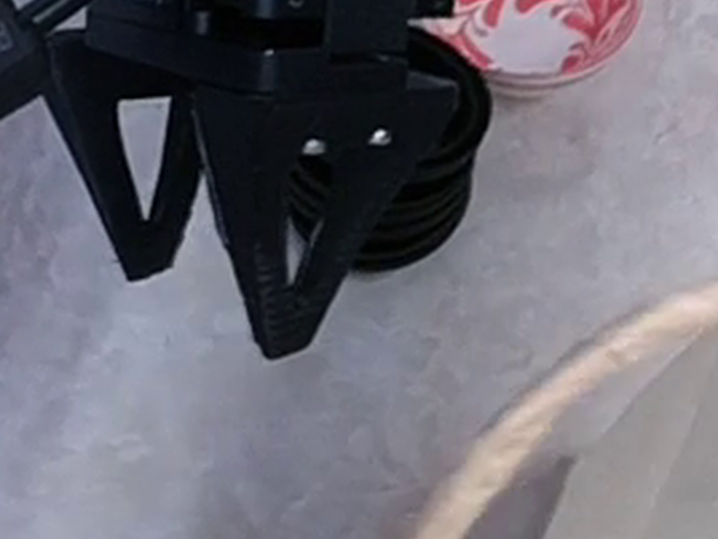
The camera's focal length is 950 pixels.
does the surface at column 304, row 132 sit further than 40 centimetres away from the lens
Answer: no
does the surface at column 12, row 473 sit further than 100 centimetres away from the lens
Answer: no
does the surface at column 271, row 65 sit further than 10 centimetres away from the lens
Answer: yes
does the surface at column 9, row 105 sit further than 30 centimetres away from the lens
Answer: no
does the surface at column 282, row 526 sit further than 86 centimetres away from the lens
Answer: no
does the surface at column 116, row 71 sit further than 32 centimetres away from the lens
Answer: no
